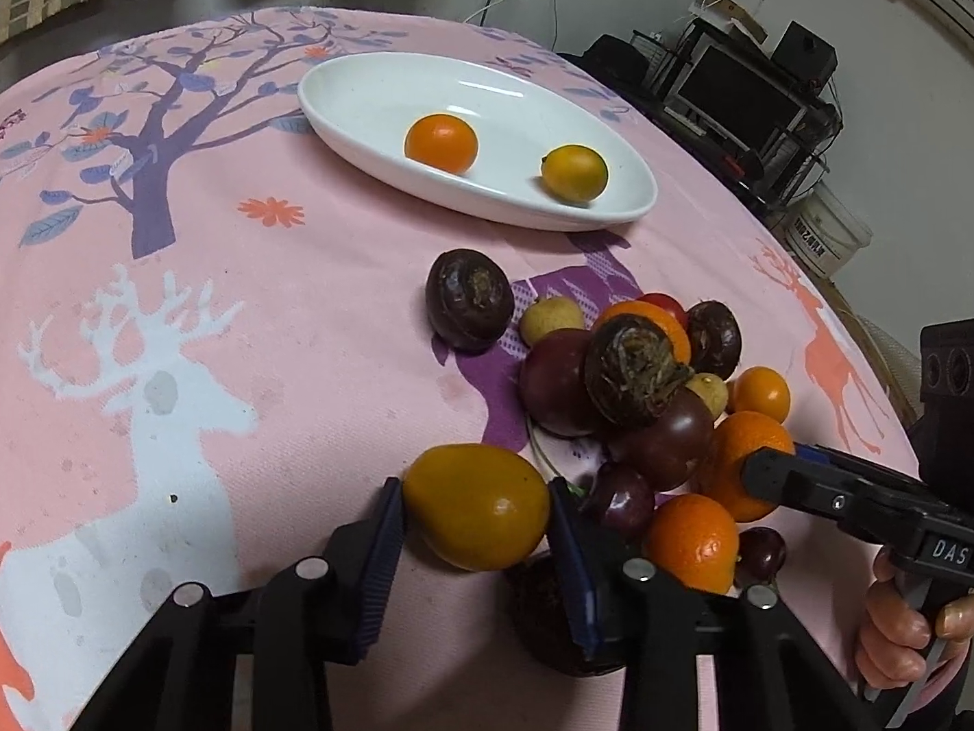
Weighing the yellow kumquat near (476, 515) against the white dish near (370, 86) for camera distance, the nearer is the yellow kumquat.
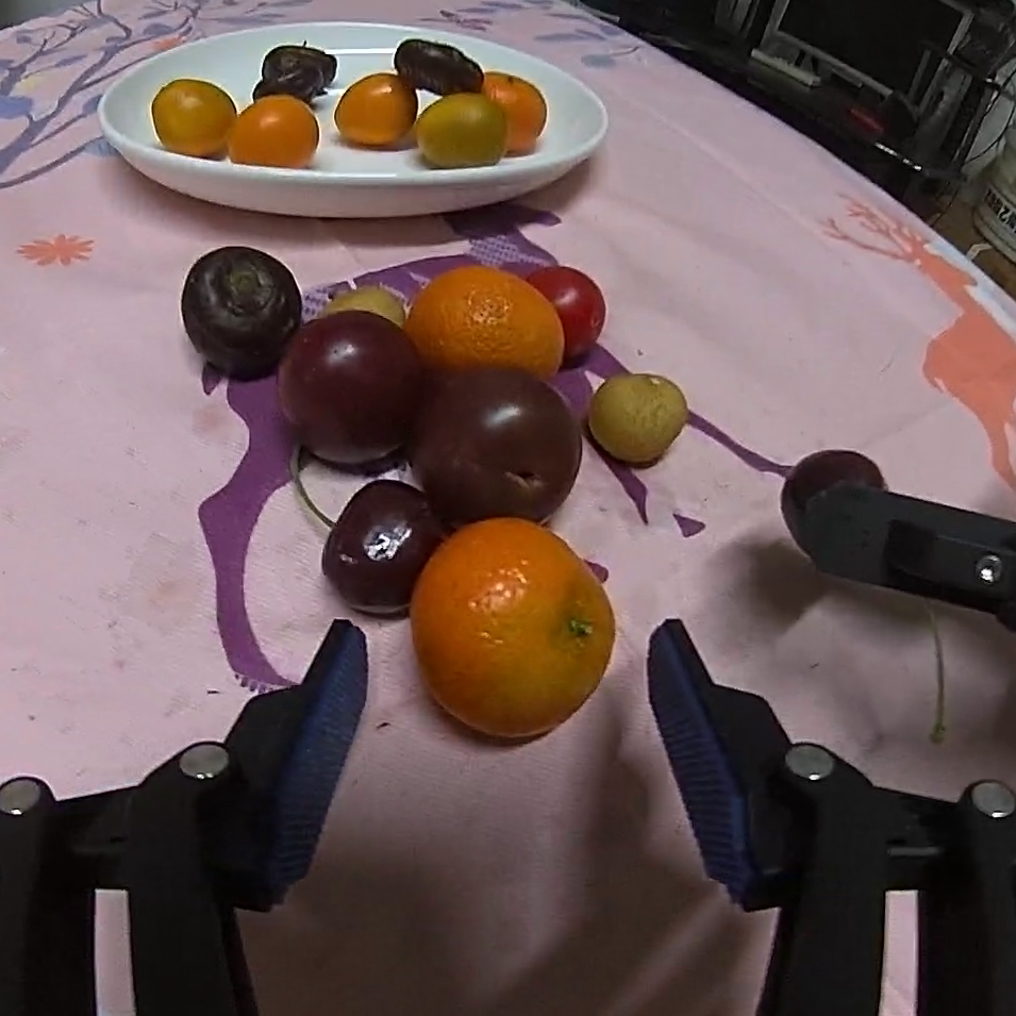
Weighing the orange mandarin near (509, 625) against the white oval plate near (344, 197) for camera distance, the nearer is the orange mandarin.
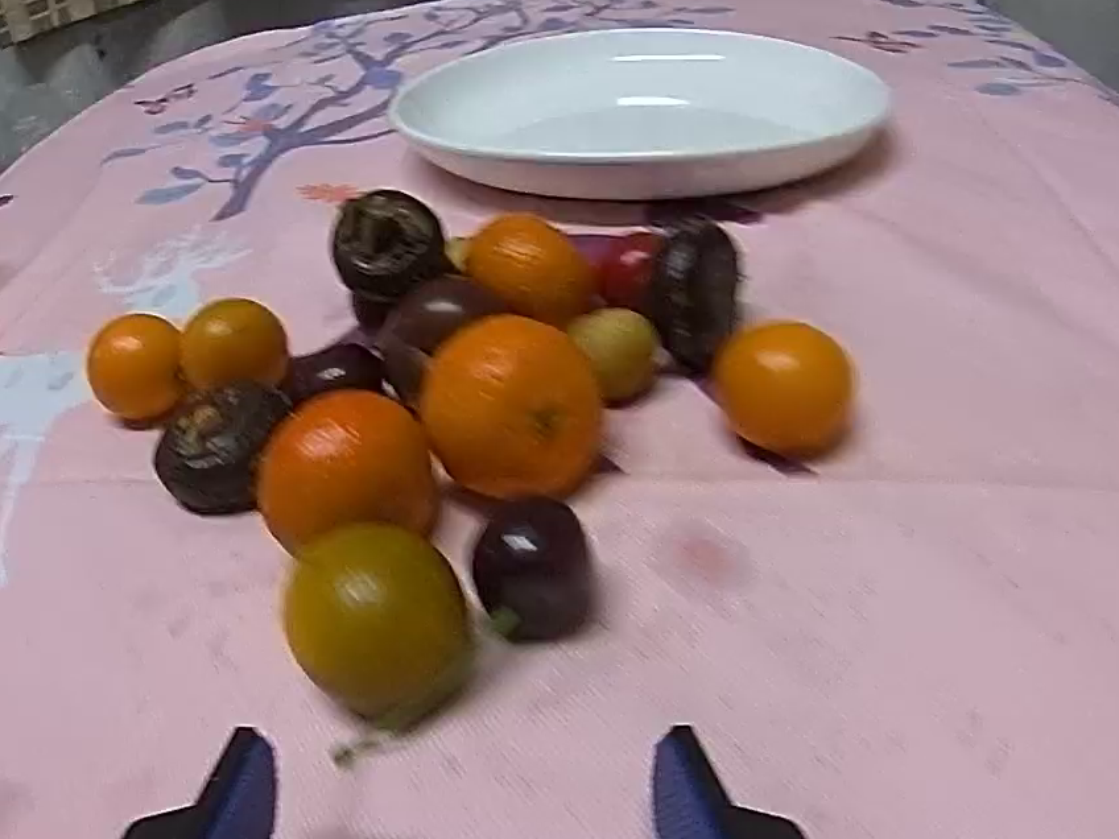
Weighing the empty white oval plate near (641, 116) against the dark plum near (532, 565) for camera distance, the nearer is the dark plum.
